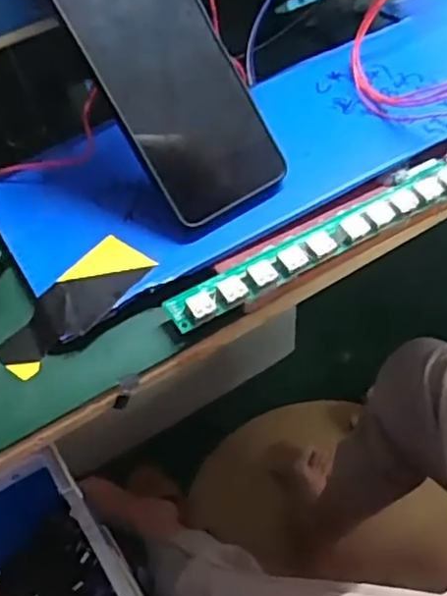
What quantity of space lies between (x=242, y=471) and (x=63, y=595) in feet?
1.563

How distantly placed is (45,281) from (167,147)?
0.105 m

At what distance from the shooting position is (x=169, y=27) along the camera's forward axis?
388mm

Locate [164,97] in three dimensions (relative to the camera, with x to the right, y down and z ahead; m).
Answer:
(-0.033, -0.111, 0.386)

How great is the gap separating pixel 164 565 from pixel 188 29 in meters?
0.559

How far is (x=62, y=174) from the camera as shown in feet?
1.401

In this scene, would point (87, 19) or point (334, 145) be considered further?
point (334, 145)

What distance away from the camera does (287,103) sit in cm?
46.1

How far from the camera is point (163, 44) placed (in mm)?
386

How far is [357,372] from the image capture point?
1.333 m

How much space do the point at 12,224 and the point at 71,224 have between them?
0.039 m

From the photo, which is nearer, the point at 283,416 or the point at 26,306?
the point at 26,306

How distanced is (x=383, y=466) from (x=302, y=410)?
0.385 metres

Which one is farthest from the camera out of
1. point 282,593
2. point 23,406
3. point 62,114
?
point 282,593

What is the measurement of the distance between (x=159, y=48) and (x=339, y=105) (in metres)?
0.133

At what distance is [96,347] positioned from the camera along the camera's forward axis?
36.3 cm

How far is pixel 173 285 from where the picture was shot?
0.372 metres

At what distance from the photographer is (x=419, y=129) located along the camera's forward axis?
42.8 centimetres

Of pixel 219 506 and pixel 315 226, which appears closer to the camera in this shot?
pixel 315 226

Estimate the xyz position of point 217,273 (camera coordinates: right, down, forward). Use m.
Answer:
(-0.003, -0.013, 0.378)

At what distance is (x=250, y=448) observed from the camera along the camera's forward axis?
3.550 feet

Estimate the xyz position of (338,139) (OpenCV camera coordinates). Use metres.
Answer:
(0.073, -0.098, 0.429)

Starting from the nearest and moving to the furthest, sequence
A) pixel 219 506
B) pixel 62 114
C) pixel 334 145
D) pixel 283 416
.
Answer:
pixel 334 145, pixel 62 114, pixel 219 506, pixel 283 416
